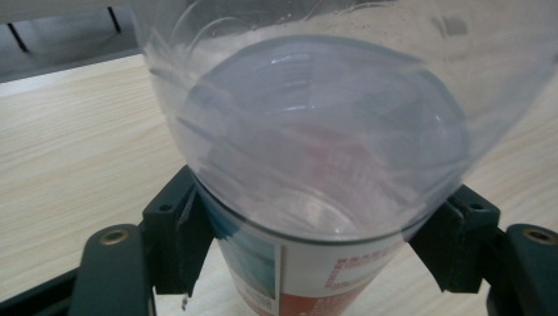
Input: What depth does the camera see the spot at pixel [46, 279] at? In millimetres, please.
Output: 158
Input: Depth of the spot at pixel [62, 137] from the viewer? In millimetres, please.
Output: 219
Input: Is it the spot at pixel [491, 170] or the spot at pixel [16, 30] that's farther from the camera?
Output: spot at pixel [16, 30]
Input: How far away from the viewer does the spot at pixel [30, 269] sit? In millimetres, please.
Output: 161
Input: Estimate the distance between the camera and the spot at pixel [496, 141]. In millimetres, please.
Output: 237
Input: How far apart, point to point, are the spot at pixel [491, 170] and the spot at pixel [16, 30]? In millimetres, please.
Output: 2130
